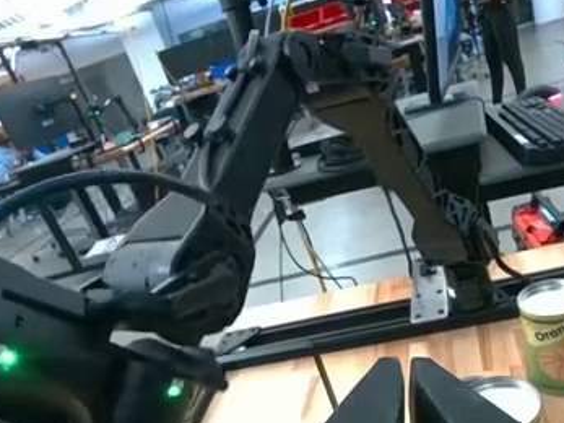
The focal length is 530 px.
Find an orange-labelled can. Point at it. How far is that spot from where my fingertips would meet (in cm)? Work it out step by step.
Where the fingertips would meet: pixel (406, 380), depth ≈ 11.0 cm
Orange-labelled can: pixel (556, 334), depth ≈ 49.9 cm
Ahead = object depth - fingertip depth = 49.9 - 11.0 = 38.9 cm
Right of the fingertips ≈ 17.9 cm
Down from the fingertips ≈ 2.5 cm
Total distance = √(ahead² + right² + down²) = √(38.9² + 17.9² + 2.5²) = 42.9 cm
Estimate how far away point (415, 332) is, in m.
0.698
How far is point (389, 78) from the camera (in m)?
0.428
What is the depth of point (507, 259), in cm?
79.8
